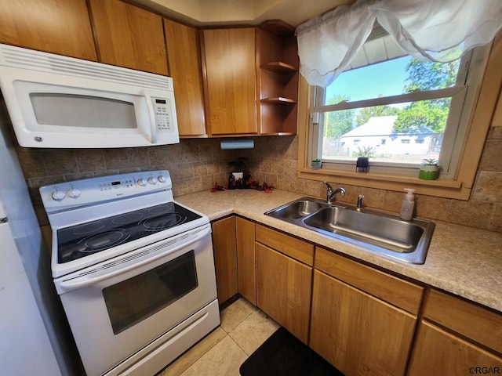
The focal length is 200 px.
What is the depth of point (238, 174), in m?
1.975
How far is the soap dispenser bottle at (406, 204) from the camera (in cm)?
115.0
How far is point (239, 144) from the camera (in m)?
1.678
